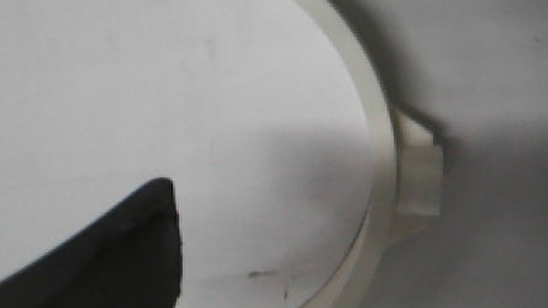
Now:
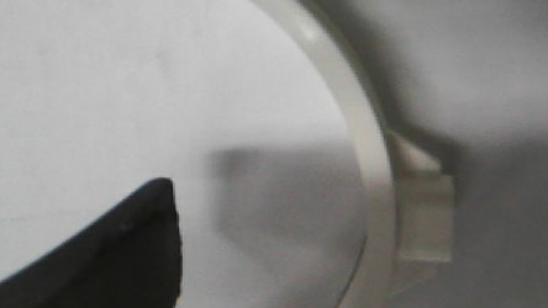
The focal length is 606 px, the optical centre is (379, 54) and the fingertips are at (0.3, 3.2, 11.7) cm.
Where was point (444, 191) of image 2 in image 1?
[435, 156]
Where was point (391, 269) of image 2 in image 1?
[392, 218]
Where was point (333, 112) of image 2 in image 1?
[347, 95]
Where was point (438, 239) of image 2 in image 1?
[430, 196]
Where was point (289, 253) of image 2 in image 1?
[306, 213]
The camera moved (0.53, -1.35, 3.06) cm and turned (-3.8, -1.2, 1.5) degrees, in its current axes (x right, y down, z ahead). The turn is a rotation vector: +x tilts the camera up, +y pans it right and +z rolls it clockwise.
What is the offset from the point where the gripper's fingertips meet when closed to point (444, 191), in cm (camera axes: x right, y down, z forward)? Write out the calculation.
In image 1: (435, 156)
Lens distortion: small
Corrected for the turn = (435, 156) rotated by (3.8, 1.2, -1.5) degrees = (449, 114)
Parallax in y = 114 - 191 = -77 px
Pixels from centre = 114 - 54 = 60 px
Depth = (focal length * move down - pixels from centre * move ahead) / parallax = (606 * (-1.35) - 60 * 3.06) / (-77) = (-818.1 - 183.6) / (-77) = -1001.7 / (-77) = 13.0 cm
Right of the camera = (x - centre x) * depth / focal length = (444 - 379) * 13.0 / 606 = 1.4 cm
Down from the camera = (y - centre y) * depth / focal length = (191 - 54) * 13.0 / 606 = 2.9 cm
Offset = (right, down, depth) - fingertips = (1.4, 2.9, 13.0) - (0.3, 3.2, 11.7) = (1.1, -0.3, 1.3) cm
Between the fingers? maybe
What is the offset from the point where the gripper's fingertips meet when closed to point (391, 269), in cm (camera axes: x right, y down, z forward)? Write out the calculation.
In image 1: (392, 218)
Lens distortion: small
Corrected for the turn = (392, 218) rotated by (3.8, 1.2, -1.5) degrees = (408, 175)
Parallax in y = 175 - 269 = -94 px
Pixels from centre = 175 - 54 = 121 px
Depth = (focal length * move down - pixels from centre * move ahead) / parallax = (606 * (-1.35) - 121 * 3.06) / (-94) = (-818.1 - 370.26) / (-94) = -1188.36 / (-94) = 12.6 cm
Right of the camera = (x - centre x) * depth / focal length = (391 - 379) * 12.6 / 606 = 0.2 cm
Down from the camera = (y - centre y) * depth / focal length = (269 - 54) * 12.6 / 606 = 4.5 cm
Offset = (right, down, depth) - fingertips = (0.2, 4.5, 12.6) - (0.3, 3.2, 11.7) = (-0.1, 1.3, 0.9) cm
Between the fingers? maybe
